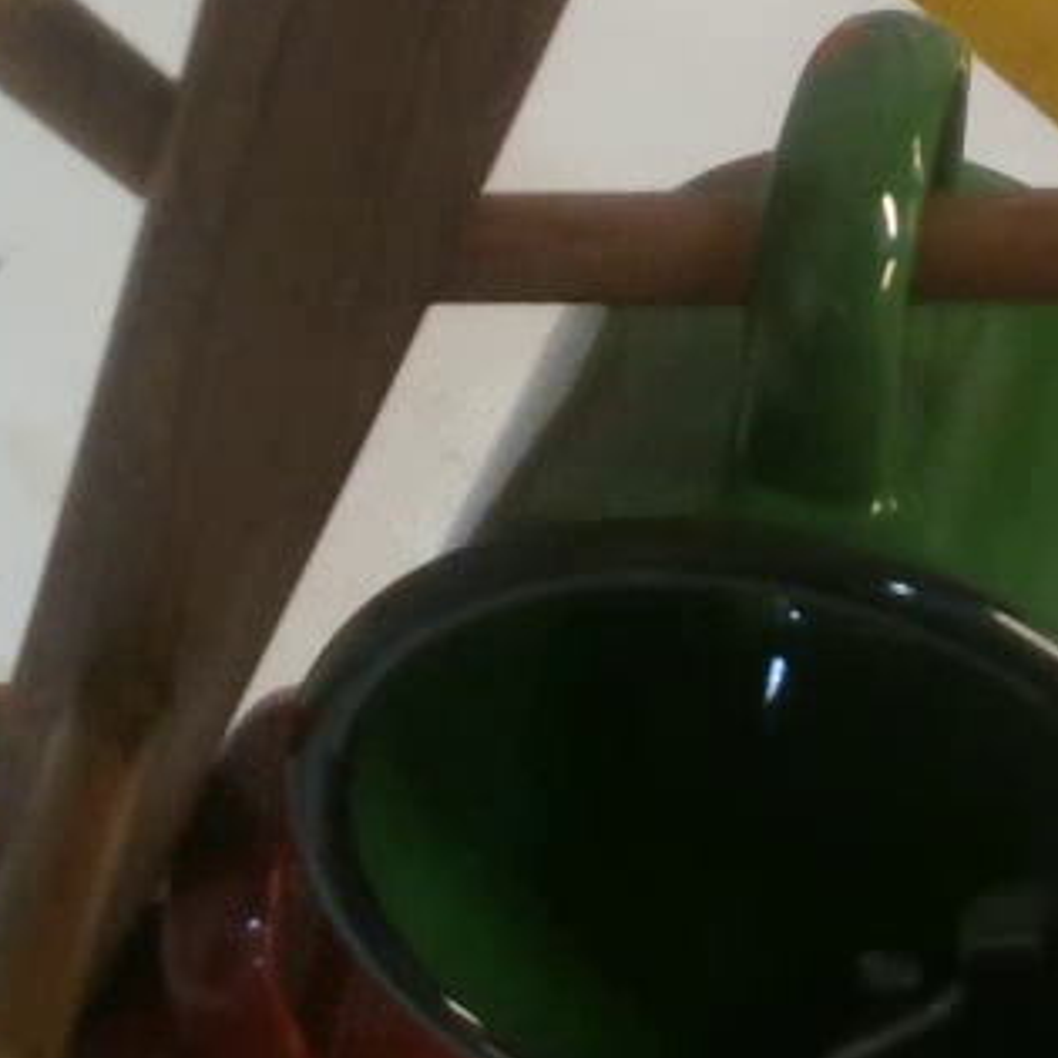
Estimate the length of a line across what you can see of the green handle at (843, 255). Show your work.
Actual size ≈ 1.2 cm
Edge pixels: (756, 239), (911, 268)
Size in pixels = √((911 - 756)² + (268 - 239)²) = 158 px
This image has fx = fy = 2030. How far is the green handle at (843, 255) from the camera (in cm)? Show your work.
Depth = focal length × actual size / size in pixels = 2030 × 1.2 / 158 = 15.4 cm
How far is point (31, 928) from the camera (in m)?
0.175
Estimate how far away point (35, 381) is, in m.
0.431
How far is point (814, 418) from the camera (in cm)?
15.3
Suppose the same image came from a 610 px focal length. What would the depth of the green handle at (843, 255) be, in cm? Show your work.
Depth = focal length × actual size / size in pixels = 610 × 1.2 / 158 = 4.6 cm
